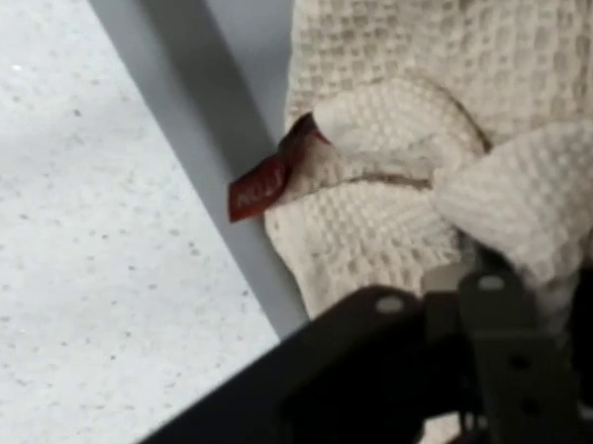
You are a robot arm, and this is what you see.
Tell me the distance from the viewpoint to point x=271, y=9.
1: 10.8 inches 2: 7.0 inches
2
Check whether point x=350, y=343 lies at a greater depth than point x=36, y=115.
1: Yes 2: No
2
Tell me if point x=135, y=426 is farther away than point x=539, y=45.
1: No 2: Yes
2
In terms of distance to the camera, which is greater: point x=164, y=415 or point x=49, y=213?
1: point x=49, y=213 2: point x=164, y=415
2
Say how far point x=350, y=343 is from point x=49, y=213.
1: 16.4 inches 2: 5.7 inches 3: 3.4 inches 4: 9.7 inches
2
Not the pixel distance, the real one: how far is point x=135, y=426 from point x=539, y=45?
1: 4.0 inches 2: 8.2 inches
2
